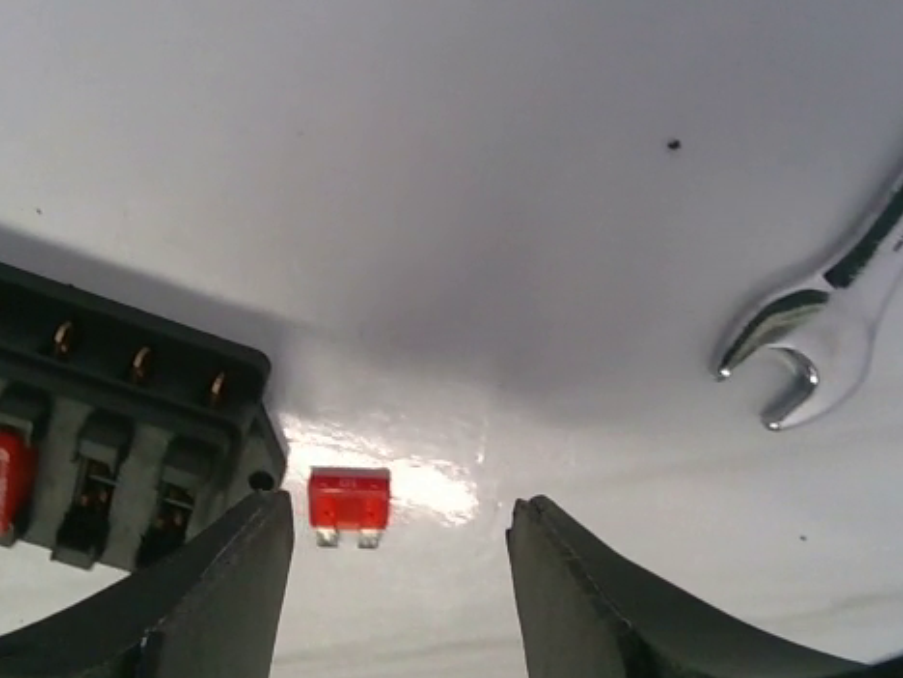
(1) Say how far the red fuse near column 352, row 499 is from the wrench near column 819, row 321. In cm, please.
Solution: About 10.8 centimetres.
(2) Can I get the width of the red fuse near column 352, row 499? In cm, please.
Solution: I'd estimate 1.8 centimetres.
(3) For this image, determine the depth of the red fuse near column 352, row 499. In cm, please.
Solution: About 17.5 centimetres.
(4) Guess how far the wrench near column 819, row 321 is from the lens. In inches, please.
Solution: The depth is 6.2 inches.
